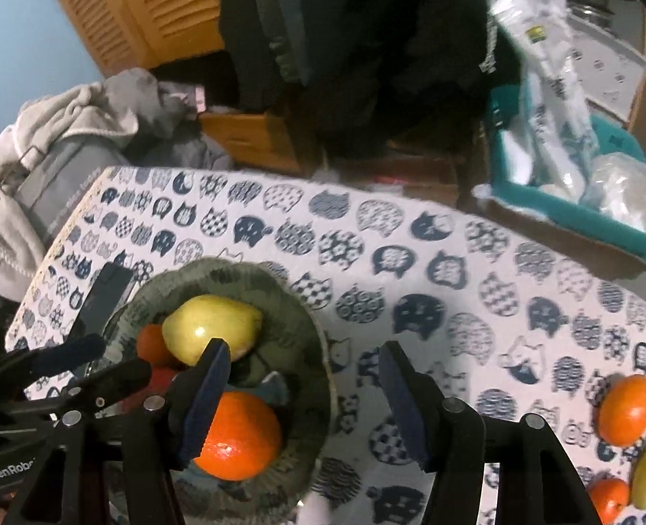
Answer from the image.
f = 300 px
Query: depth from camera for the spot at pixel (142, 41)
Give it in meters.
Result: 0.538
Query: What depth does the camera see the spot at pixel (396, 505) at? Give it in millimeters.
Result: 146
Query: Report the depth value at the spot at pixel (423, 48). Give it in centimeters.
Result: 36.1
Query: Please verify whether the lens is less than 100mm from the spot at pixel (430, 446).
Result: yes
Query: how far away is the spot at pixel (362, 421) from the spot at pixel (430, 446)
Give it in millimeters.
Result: 134
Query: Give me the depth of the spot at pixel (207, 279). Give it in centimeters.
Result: 29.2
